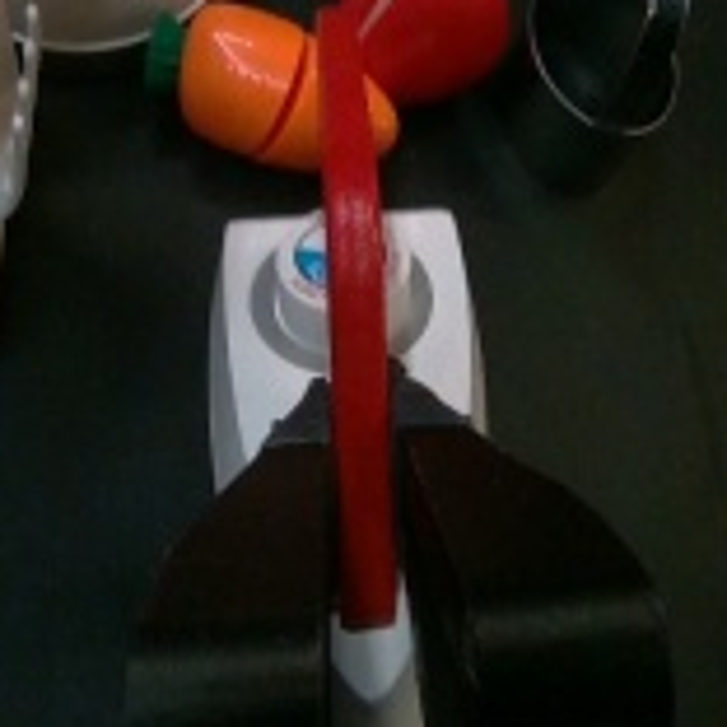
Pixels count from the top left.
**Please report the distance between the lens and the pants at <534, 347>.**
Not in the image

**Tell me the distance between the camera and the point at <39, 645>.**
Approximately 8.0 in

**Point to the carrot, then give the depth in inches.**
<249, 72>, 8.9 in

**What distance is the point at <230, 86> from the camera at?**
Approximately 8.9 in

